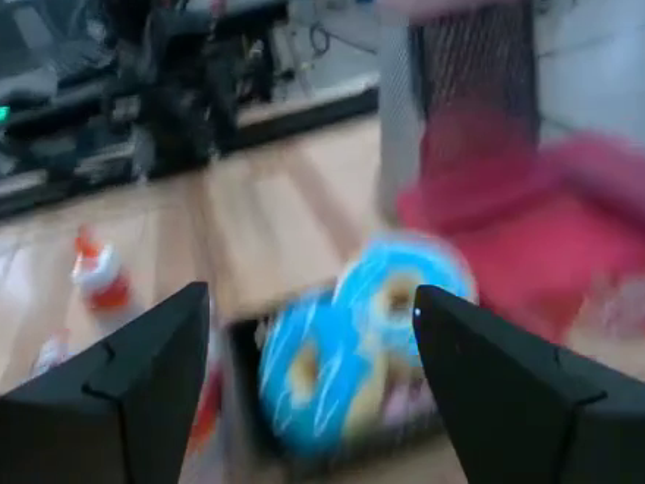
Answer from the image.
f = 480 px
<question>Say whether the arm needs to shift left or right to align with the blue-iced donut seen at x=321, y=367.</question>
<answer>right</answer>
<question>The blue-iced donut seen at x=321, y=367: how far in front of the fingers, along the direction the hand points? I need it in inches. Just the number.</question>
<answer>4.4</answer>
<question>In its own camera frame, must the tool tip rise or drop to point straight at the blue-iced donut seen at x=321, y=367?</question>
<answer>down</answer>
